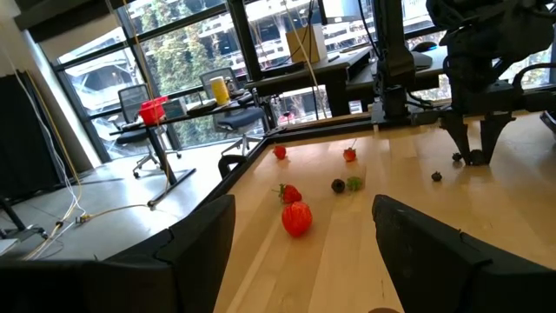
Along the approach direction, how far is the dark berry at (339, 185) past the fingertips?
36.0 centimeters
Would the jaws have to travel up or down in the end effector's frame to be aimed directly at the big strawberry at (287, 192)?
down
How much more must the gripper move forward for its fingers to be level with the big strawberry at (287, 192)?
35.1 centimeters
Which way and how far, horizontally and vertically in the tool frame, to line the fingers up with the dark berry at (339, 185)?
right: 9.3 centimeters, then down: 16.0 centimeters
